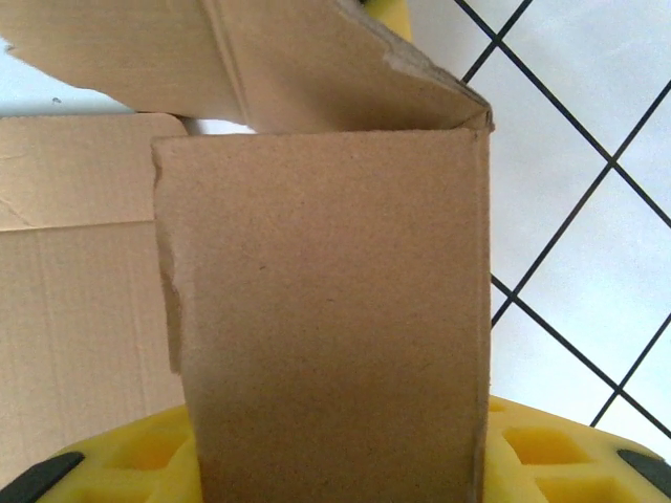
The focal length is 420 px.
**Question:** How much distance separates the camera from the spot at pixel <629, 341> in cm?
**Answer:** 25.7

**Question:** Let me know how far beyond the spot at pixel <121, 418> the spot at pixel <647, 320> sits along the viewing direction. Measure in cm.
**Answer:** 5.6

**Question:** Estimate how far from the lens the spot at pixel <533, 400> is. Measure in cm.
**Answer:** 24.7

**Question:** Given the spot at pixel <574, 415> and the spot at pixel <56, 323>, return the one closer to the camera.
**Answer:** spot at pixel <56, 323>

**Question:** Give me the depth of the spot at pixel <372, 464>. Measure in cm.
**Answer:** 6.6

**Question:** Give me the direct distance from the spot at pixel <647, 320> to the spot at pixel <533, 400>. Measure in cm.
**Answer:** 9.1

